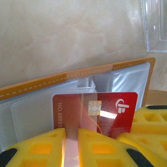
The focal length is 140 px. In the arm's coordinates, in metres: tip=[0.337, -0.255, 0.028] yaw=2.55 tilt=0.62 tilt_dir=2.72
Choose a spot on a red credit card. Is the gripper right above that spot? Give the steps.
Red credit card: pixel (117, 111)
Spot straight below the gripper: (71, 134)
Error right in the image ≈ 0.025 m
Error up in the image ≈ 0.018 m
Image right, in the arm's axes = (cos(yaw), sin(yaw)) = (cos(2.55), sin(2.55)) = (-0.830, 0.558)
Image up, in the arm's axes = (-sin(yaw), cos(yaw)) = (-0.558, -0.830)
Move = error right × image right + error up × image up = 0.025 × (-0.830, 0.558) + 0.018 × (-0.558, -0.830) = (-0.031, -0.001) m
Goal = tip + move = (0.337, -0.255) + (-0.031, -0.001) = (0.306, -0.256) m
Distance to move = √((-0.031)² + (-0.001)²) = 0.031 m
Lined up (within 0.02 m)? 0.031 ≥ 0.02, so no
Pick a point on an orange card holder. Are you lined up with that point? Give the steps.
Orange card holder: pixel (13, 93)
Spot straight below the gripper: (71, 134)
Error right in the image ≈ -0.031 m
Error up in the image ≈ 0.036 m
Image right, in the arm's axes = (cos(yaw), sin(yaw)) = (cos(2.55), sin(2.55)) = (-0.830, 0.558)
Image up, in the arm's axes = (-sin(yaw), cos(yaw)) = (-0.558, -0.830)
Move = error right × image right + error up × image up = -0.031 × (-0.830, 0.558) + 0.036 × (-0.558, -0.830) = (0.006, -0.047) m
Goal = tip + move = (0.337, -0.255) + (0.006, -0.047) = (0.343, -0.302) m
Distance to move = √(0.006² + (-0.047)²) = 0.047 m
Lined up (within 0.02 m)? 0.047 ≥ 0.02, so no
